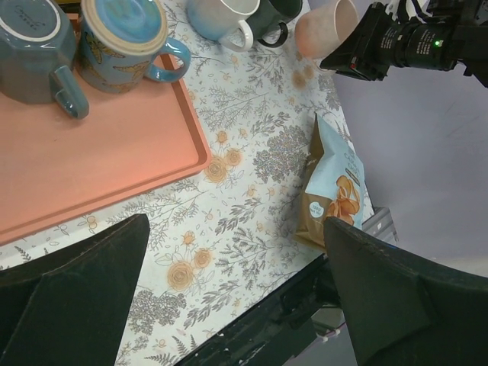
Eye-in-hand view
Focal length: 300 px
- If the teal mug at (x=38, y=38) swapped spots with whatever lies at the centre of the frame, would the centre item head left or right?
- Left
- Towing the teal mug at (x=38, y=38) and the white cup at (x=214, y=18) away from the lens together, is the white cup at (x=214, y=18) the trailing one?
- No
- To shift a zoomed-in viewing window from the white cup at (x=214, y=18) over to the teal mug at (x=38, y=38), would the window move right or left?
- Left
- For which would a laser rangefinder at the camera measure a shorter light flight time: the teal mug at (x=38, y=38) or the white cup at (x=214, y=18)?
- The teal mug
